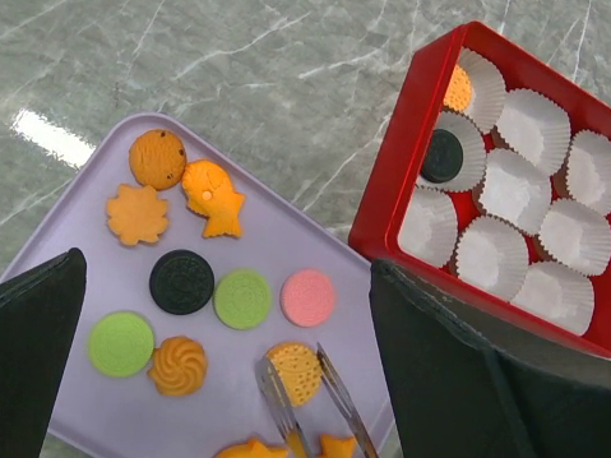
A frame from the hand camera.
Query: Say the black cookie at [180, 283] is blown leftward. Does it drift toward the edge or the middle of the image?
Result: the edge
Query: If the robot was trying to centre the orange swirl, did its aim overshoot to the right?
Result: yes
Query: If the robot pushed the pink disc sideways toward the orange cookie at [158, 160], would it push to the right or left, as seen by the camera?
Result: left
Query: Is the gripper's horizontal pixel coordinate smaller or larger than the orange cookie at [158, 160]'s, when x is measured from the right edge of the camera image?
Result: smaller
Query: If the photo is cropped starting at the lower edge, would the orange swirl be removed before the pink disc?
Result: yes
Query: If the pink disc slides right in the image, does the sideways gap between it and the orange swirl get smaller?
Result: no
